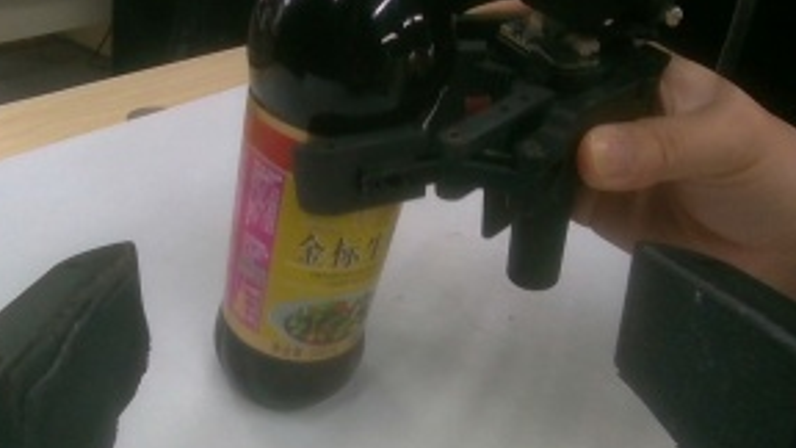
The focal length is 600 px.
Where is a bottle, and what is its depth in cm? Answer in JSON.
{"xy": [349, 40], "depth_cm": 16.3}
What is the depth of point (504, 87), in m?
0.210
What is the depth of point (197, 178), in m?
0.392
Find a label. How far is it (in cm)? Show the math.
Location: (305, 255)
Edges: (237, 226), (388, 246)
Apparent size = √((388 − 237)² + (246 − 226)²) = 152 px
Actual size ≈ 5.4 cm
Distance from the camera = focal length × actual size ÷ apparent size = 600 × 5.4 ÷ 152 = 21.3 cm
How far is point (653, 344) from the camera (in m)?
0.088
